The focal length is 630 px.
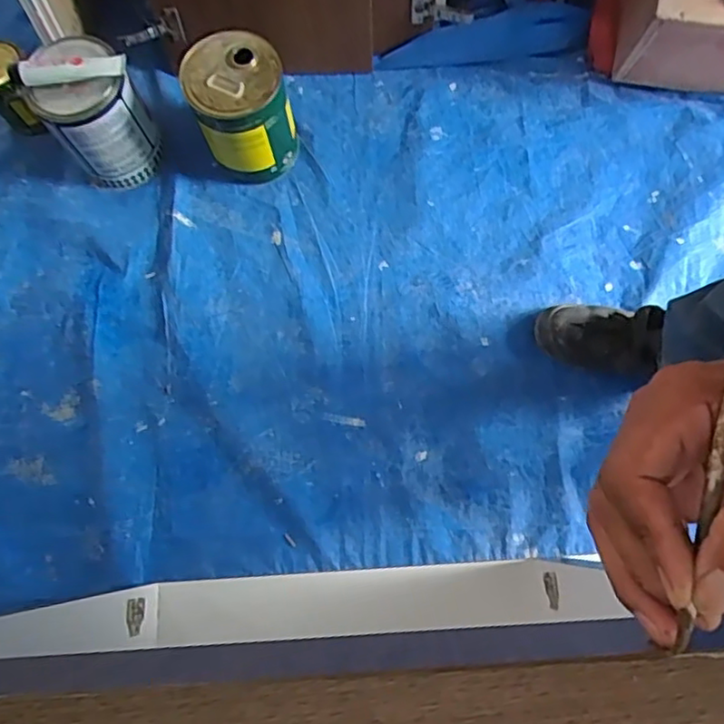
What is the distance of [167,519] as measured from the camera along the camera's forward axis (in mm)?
1016

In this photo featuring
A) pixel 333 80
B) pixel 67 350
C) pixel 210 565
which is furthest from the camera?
pixel 333 80

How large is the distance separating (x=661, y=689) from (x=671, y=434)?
0.096 meters

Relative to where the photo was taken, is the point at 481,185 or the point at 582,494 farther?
the point at 481,185

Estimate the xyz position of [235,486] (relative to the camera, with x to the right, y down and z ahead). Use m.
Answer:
(-0.206, 0.204, 1.024)

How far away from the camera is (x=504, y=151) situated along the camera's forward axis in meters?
1.163

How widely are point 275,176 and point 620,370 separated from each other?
0.696 m

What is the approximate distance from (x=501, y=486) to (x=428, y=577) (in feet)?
0.612

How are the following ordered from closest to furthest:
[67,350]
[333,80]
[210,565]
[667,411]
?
[667,411] → [210,565] → [67,350] → [333,80]

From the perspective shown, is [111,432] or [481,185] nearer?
[111,432]

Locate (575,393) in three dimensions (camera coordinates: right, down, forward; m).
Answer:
(0.358, 0.052, 1.039)

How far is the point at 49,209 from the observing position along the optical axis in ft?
3.801

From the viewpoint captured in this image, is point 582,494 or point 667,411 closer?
point 667,411

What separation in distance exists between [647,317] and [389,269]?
431mm

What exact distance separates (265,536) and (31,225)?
28.09 inches

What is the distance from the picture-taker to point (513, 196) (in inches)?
44.91

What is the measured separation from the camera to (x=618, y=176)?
3.751ft

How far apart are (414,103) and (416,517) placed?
76.8 centimetres

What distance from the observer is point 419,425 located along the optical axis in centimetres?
103.4

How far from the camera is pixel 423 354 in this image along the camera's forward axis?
3.494 feet

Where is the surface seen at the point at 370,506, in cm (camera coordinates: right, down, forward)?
(1.4, 23.2, 100.2)

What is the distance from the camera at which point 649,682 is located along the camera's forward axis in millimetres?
232

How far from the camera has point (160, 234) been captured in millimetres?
1133
